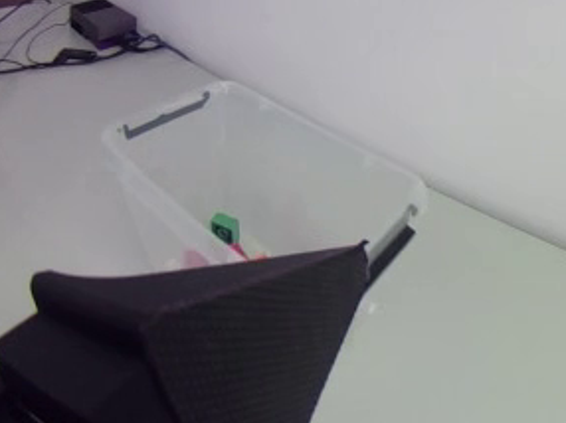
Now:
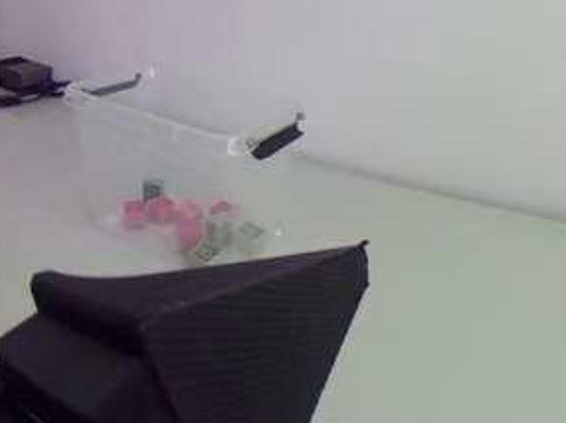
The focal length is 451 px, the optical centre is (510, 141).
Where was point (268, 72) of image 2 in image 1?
[384, 72]
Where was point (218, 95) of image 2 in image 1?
[308, 141]
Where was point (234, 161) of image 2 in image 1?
hidden
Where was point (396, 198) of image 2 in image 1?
[519, 256]
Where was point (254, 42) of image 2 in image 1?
[369, 34]
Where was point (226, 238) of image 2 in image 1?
hidden
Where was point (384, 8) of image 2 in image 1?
[541, 25]
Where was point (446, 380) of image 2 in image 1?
out of view
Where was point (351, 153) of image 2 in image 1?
[474, 184]
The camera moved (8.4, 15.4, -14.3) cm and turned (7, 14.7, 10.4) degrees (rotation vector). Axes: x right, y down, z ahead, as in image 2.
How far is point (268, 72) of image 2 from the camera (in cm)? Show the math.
Match in image 1: (384, 72)
Lens distortion: too large to triangulate
Estimated depth ≈ 75.0 cm
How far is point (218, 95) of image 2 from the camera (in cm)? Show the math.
Match in image 1: (308, 141)
Lens distortion: too large to triangulate
Estimated depth ≈ 49.9 cm
